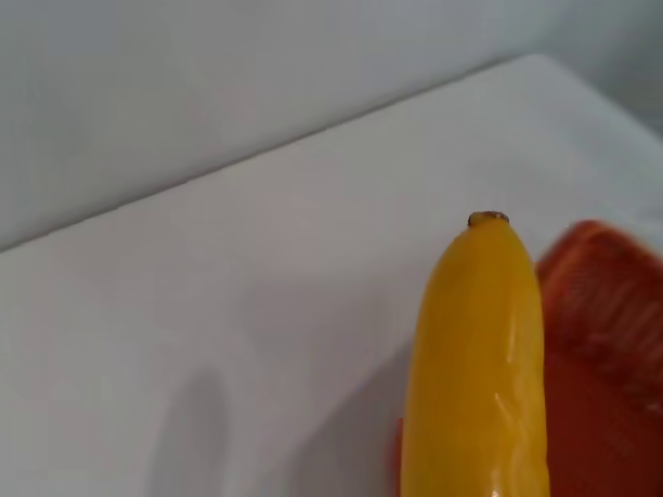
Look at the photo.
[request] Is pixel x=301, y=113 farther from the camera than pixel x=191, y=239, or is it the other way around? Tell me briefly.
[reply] Looking at pixel x=301, y=113 and pixel x=191, y=239, the one further back is pixel x=301, y=113.
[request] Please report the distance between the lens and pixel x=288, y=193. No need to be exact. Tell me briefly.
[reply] From the lens, pixel x=288, y=193 is about 56cm away.
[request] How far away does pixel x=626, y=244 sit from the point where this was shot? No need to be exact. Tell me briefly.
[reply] Seen from the camera, pixel x=626, y=244 lies at a depth of 47cm.
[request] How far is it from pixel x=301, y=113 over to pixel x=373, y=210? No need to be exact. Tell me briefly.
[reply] Pixel x=301, y=113 and pixel x=373, y=210 are 11cm apart.
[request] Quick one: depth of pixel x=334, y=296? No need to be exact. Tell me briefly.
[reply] The camera is separated from pixel x=334, y=296 by 50cm.
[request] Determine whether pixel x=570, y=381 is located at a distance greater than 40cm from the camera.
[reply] Yes
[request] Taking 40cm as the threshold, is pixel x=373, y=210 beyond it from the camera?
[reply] Yes
